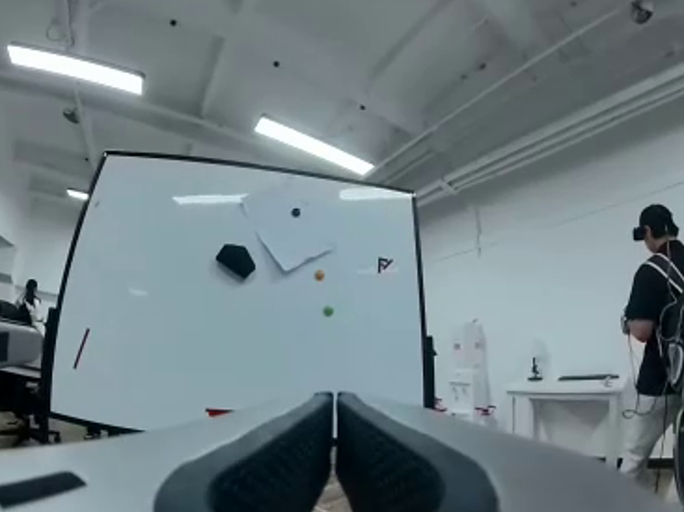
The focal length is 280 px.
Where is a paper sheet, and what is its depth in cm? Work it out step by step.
Position in the image: (297, 241)
Opposite edges: (259, 238), (322, 206)
Size in the image = √((322 - 259)² + (238 - 206)²) = 71 px
Real size ≈ 24.8 cm
Distance from the camera = focal length · real size / size in the image = 280 · 24.8 / 71 = 97.8 cm
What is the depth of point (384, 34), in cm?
228.5
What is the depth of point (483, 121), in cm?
283.7
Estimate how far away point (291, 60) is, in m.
2.561
